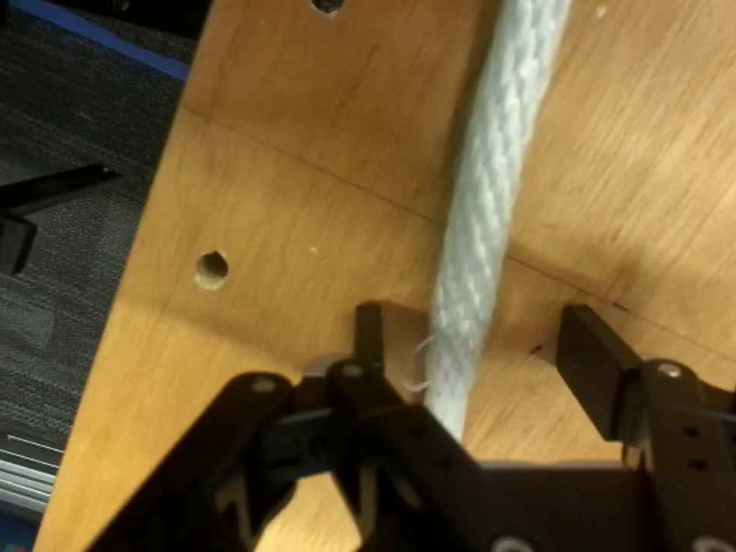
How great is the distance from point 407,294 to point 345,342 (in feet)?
0.080

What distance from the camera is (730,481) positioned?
83 mm

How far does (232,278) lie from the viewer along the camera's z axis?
0.167 m

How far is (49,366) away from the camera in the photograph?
3.384 ft

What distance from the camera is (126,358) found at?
0.177m

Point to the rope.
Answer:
(485, 207)

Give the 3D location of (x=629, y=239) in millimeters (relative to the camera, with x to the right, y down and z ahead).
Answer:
(73, -10, 156)

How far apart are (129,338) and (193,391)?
0.026 m

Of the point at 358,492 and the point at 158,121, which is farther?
the point at 158,121

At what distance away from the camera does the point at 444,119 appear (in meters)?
0.149

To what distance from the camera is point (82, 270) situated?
3.163 feet

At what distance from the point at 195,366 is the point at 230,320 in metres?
0.020

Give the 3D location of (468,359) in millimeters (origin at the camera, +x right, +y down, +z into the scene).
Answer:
(28, 23, 155)

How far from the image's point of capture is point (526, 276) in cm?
16.2

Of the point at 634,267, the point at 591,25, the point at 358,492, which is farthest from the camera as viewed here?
the point at 634,267

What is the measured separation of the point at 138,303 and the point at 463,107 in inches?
4.36

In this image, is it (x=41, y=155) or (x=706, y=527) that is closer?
(x=706, y=527)

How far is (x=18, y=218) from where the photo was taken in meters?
0.219
